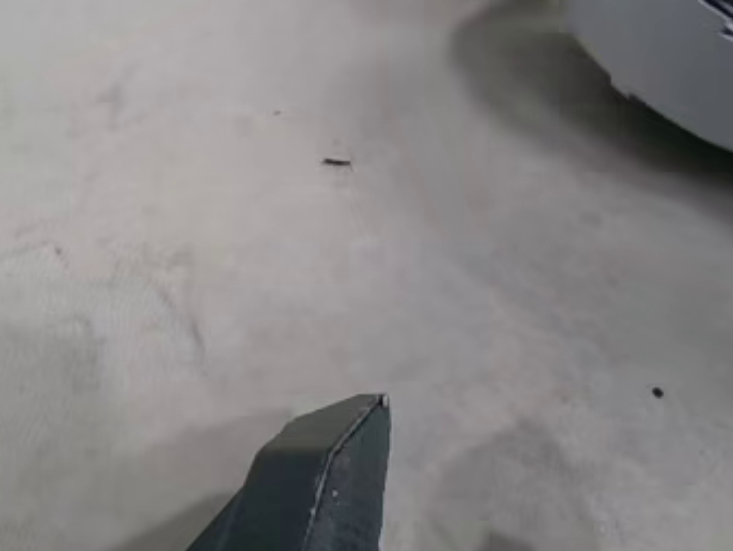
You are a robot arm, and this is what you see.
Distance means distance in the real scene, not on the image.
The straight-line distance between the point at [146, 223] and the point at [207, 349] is 0.03m.
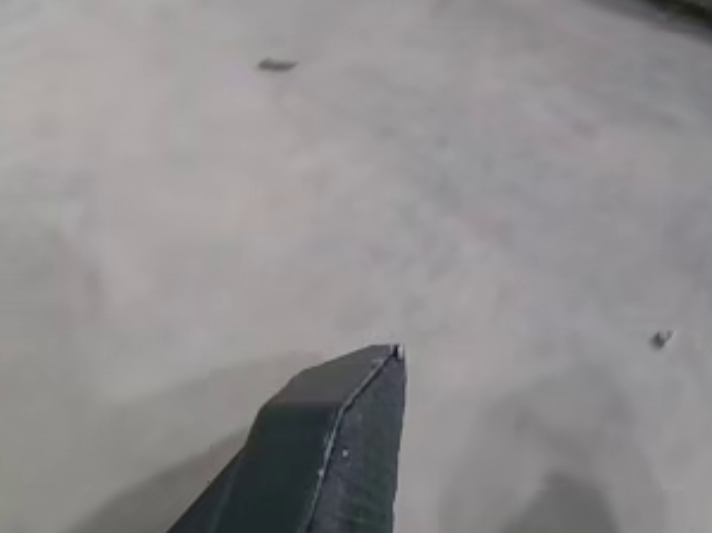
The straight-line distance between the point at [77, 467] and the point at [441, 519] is 0.04m.
